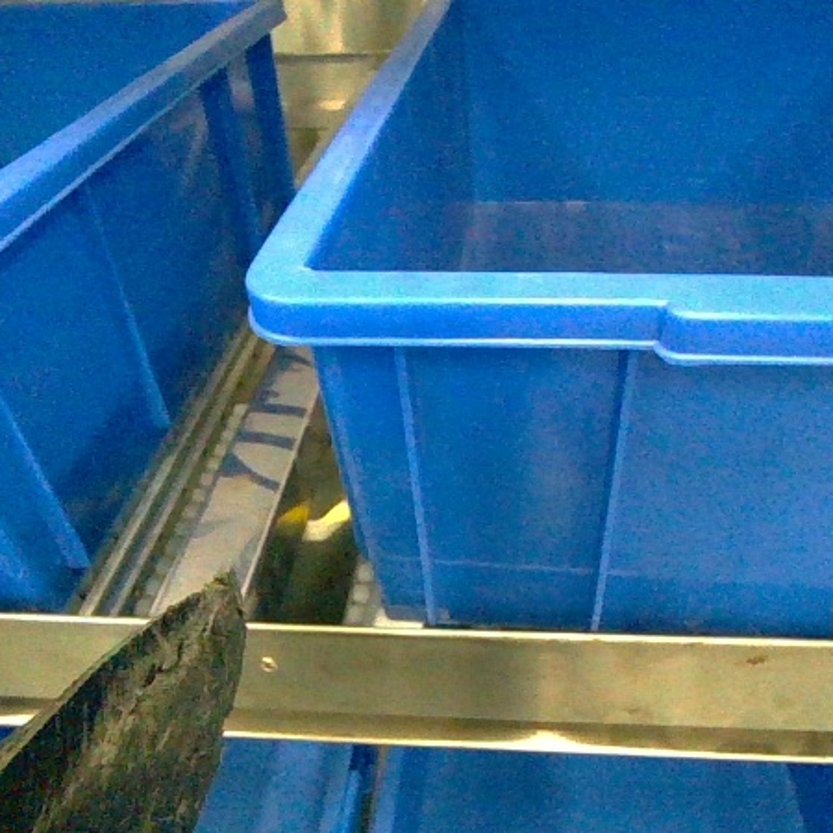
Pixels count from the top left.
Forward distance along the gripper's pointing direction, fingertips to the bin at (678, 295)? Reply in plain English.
The forward offset of the bin at (678, 295) from the gripper's fingertips along the tool axis is 105 mm.
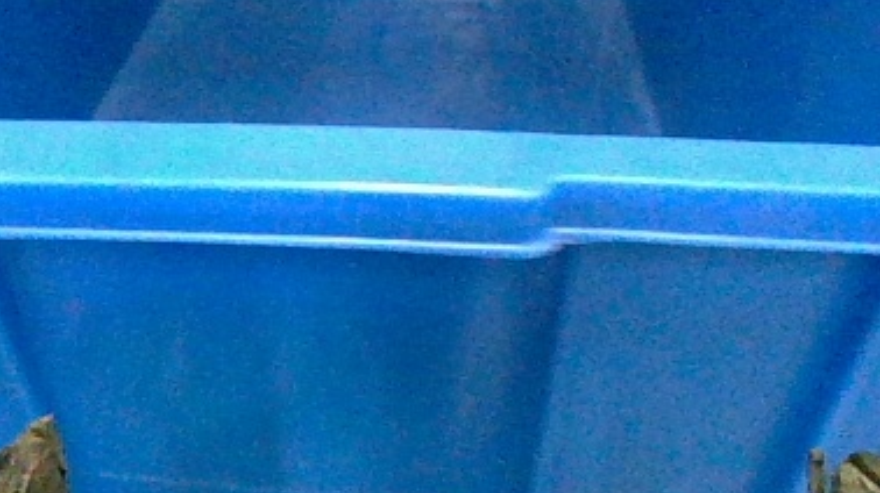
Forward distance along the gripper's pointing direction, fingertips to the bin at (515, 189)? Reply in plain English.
The forward offset of the bin at (515, 189) from the gripper's fingertips along the tool axis is 74 mm.
